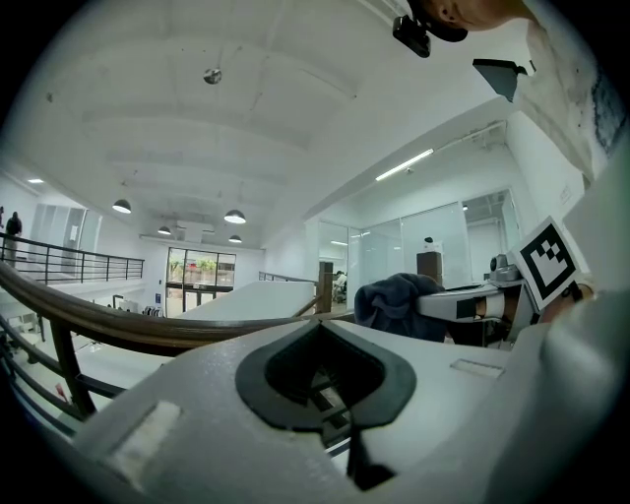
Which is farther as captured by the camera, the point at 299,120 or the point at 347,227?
the point at 347,227

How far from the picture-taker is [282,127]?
228.7cm

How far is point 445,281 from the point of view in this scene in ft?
6.933

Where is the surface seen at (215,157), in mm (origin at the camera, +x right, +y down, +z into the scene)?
(-2338, -2109, 2726)

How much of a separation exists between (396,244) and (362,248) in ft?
3.172

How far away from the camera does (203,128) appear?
76.73 inches

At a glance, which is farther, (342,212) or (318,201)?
(342,212)

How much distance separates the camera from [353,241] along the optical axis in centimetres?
382.0

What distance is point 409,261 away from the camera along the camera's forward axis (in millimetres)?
2744

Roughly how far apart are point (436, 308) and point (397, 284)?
2.19 inches

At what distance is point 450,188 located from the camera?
207.6 cm

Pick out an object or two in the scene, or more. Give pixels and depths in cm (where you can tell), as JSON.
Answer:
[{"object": "handrail", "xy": [119, 330]}, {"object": "cloth", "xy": [394, 301], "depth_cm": 17.0}]

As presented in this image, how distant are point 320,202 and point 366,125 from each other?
3.754 feet

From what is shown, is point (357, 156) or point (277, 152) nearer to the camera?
point (357, 156)

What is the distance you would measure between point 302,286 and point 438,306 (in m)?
1.847

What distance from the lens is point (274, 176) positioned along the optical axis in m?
3.607

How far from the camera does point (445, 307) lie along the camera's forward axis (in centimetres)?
12.3

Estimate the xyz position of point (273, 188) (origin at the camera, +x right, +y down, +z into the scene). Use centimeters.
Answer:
(-123.6, -172.7, 395.3)
